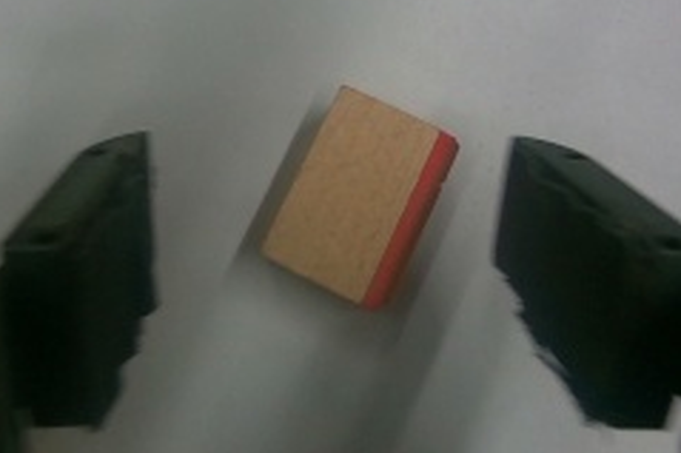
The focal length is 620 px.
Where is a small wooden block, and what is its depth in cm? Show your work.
Location: (360, 198)
Edges: (319, 284), (403, 113)
Span in pixels = sqrt((403 - 319)^2 + (284 - 113)^2) = 191 px
True span ≈ 3.5 cm
Depth = focal length * true span / span in pixels = 620 * 3.5 / 191 = 11.4 cm
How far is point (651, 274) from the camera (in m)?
0.067
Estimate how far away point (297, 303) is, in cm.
12.3
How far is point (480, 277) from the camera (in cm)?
12.2
